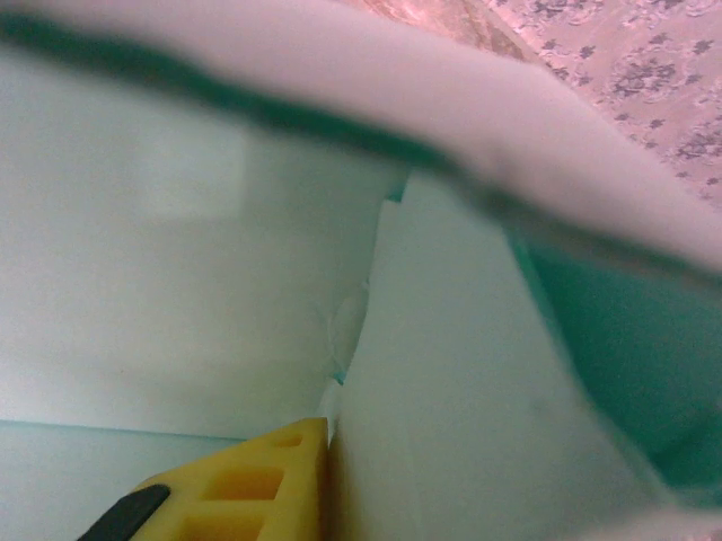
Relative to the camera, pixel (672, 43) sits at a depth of 36.5 cm.
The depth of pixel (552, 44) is 39.3 cm.
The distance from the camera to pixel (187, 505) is 6.0 cm.
